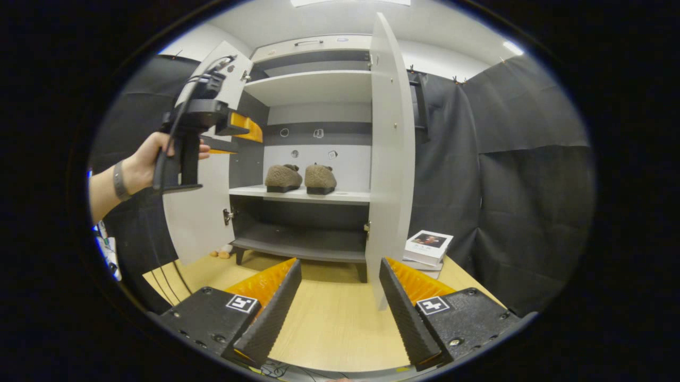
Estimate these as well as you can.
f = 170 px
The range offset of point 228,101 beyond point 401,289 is 11.4 inches.
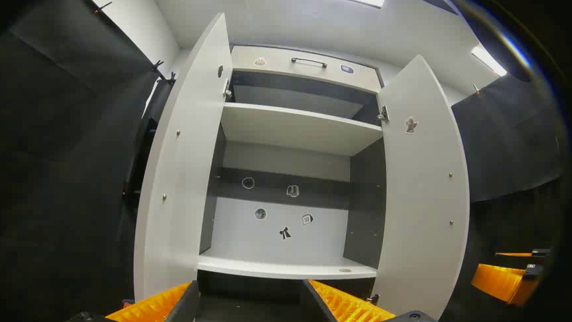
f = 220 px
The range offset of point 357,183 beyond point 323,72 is 3.7 inches.
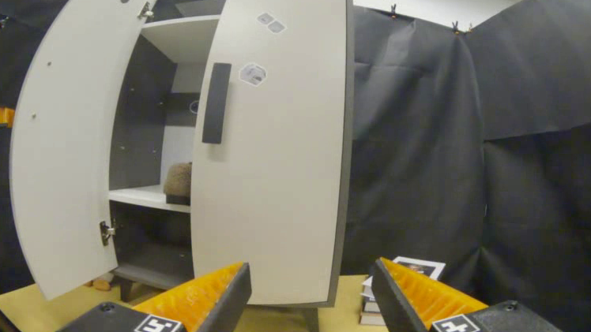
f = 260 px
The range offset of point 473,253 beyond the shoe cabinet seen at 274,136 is 19.7 inches.
